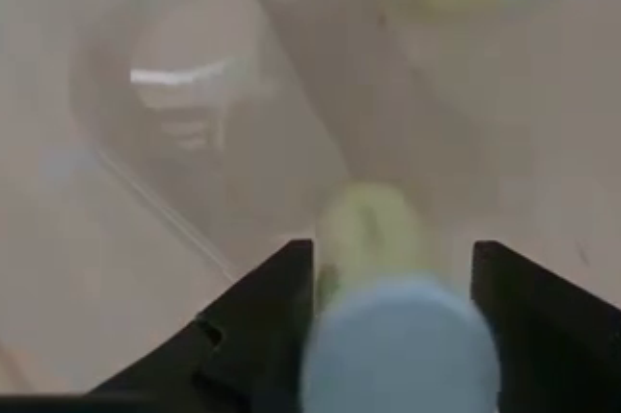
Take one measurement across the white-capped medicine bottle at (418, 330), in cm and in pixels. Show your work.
Physical size ~ 2.5 cm
Edge pixels: (313, 319), (492, 339)
Size in pixels = sqrt((492 - 313)**2 + (339 - 319)**2) = 180 px
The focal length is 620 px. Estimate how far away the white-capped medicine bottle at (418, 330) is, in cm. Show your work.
Depth = focal length * physical size / size in pixels = 620 * 2.5 / 180 = 8.6 cm
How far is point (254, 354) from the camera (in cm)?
6.5
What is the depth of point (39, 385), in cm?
15.1
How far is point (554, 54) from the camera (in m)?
0.143
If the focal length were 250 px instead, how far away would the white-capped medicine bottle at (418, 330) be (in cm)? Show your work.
Depth = focal length * physical size / size in pixels = 250 * 2.5 / 180 = 3.5 cm
